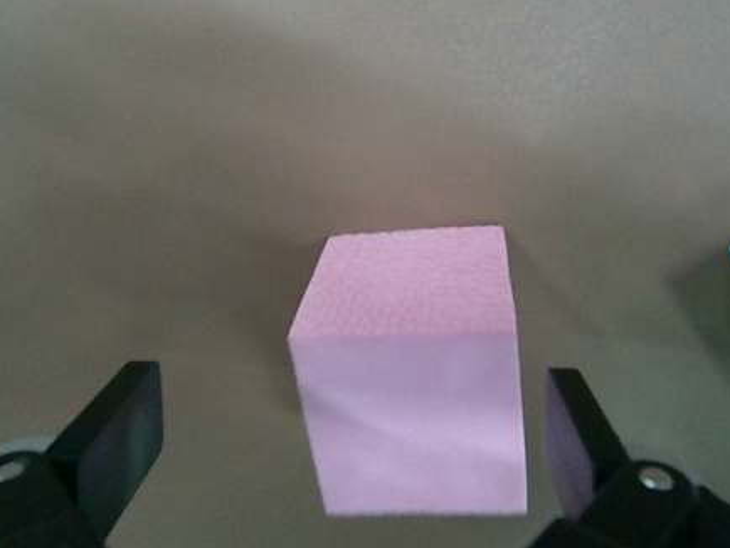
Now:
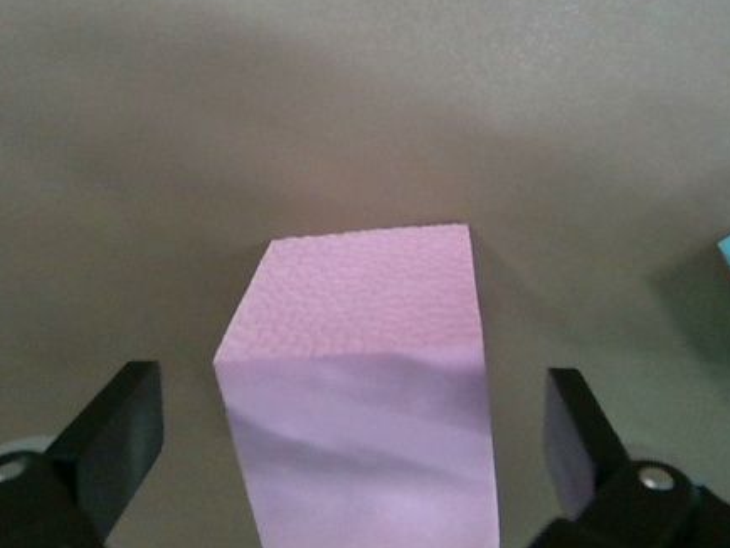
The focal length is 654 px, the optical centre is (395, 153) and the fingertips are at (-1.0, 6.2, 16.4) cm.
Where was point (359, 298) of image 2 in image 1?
[408, 288]
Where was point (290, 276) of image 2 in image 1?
[348, 268]
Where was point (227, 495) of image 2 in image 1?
[296, 453]
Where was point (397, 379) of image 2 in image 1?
[441, 358]
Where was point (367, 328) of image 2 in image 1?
[417, 313]
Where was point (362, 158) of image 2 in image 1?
[411, 167]
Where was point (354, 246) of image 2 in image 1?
[402, 243]
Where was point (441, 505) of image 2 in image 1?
[477, 468]
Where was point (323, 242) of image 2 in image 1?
[375, 239]
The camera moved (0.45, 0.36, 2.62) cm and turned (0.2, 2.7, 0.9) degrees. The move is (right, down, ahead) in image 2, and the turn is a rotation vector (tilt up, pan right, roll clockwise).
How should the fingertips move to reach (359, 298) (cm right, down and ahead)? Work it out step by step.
Match in image 1: (408, 288)
Lens distortion: small
Corrected for the turn = (408, 288) rotated by (-0.2, -2.7, -0.9) degrees = (379, 290)
Parallax in x = 379 - 359 = 20 px
Pixels from centre = 379 - 395 = -16 px
Depth = (focal length * move right - pixels from centre * move ahead) / parallax = (654 * 0.45 - (-16) * 2.62) / 20 = (294.3 - (-41.92)) / 20 = 336.22 / 20 = 16.8 cm
Right of the camera = (x - centre x) * depth / focal length = (359 - 395) * 16.8 / 654 = -0.9 cm
Down from the camera = (y - centre y) * depth / focal length = (298 - 153) * 16.8 / 654 = 3.7 cm
Offset = (right, down, depth) - fingertips = (-0.9, 3.7, 16.8) - (-1.0, 6.2, 16.4) = (0.1, -2.5, 0.4) cm
If I closed now, would that point be between the fingertips? no
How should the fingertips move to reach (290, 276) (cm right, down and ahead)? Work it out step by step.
Match in image 1: (348, 268)
Lens distortion: small
Corrected for the turn = (348, 268) rotated by (-0.2, -2.7, -0.9) degrees = (319, 272)
Parallax in x = 319 - 290 = 29 px
Pixels from centre = 319 - 395 = -76 px
Depth = (focal length * move right - pixels from centre * move ahead) / parallax = (654 * 0.45 - (-76) * 2.62) / 29 = (294.3 - (-199.12)) / 29 = 493.42 / 29 = 17.0 cm
Right of the camera = (x - centre x) * depth / focal length = (290 - 395) * 17.0 / 654 = -2.7 cm
Down from the camera = (y - centre y) * depth / focal length = (276 - 153) * 17.0 / 654 = 3.2 cm
Offset = (right, down, depth) - fingertips = (-2.7, 3.2, 17.0) - (-1.0, 6.2, 16.4) = (-1.7, -3.0, 0.6) cm
If I closed now, would that point be between the fingertips? no
